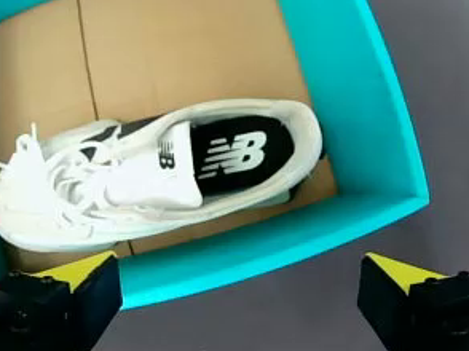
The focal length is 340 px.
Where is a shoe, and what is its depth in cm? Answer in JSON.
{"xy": [110, 182], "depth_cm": 21.1}
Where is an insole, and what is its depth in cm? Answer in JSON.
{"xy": [238, 150], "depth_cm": 27.3}
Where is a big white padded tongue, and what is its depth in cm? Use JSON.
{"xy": [152, 176], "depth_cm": 20.4}
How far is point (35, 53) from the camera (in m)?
0.303
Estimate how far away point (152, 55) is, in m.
0.318
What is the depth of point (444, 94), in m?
0.361
